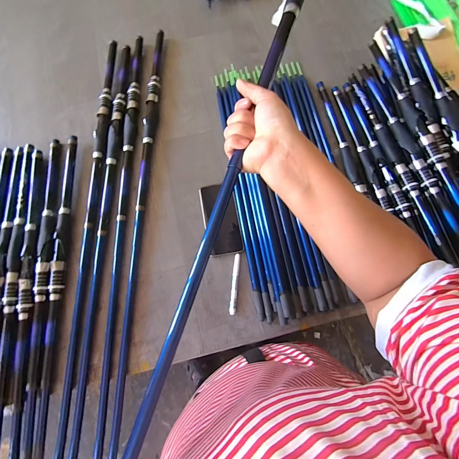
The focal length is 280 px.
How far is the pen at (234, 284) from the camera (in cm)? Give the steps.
Edge pixels: (237, 253), (232, 315)
Actual span across the line of sight ≈ 12.8 cm
Span in the image = √((237 − 232)² + (315 − 253)²) = 62 px
Distance = focal length × actual span ÷ span in the image = 280 × 12.8 ÷ 62 = 57.8 cm
